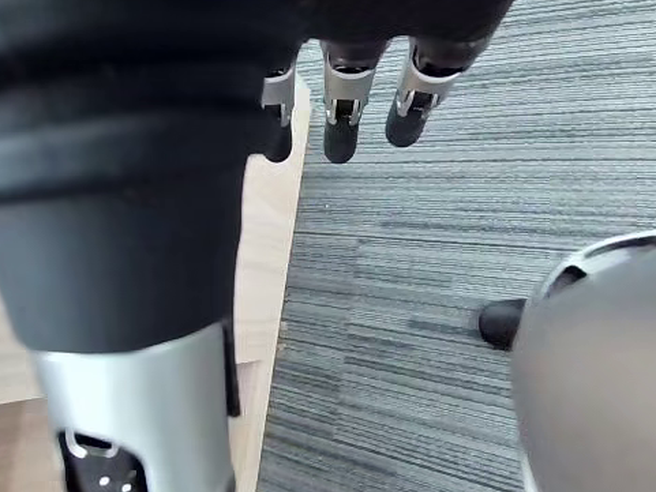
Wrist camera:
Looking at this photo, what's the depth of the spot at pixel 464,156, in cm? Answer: 62.8 centimeters
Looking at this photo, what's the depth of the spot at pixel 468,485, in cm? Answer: 55.4 centimeters
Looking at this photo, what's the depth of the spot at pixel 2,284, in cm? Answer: 5.5 centimeters
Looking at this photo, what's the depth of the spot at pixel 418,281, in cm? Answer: 62.0 centimeters
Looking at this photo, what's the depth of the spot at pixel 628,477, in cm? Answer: 12.6 centimeters
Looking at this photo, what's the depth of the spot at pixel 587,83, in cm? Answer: 58.7 centimeters
